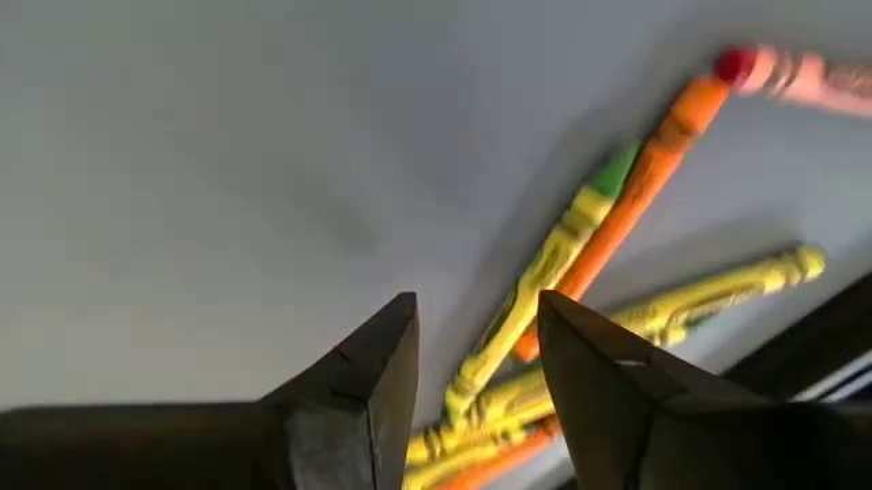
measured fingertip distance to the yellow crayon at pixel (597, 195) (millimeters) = 41
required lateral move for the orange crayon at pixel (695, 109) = right
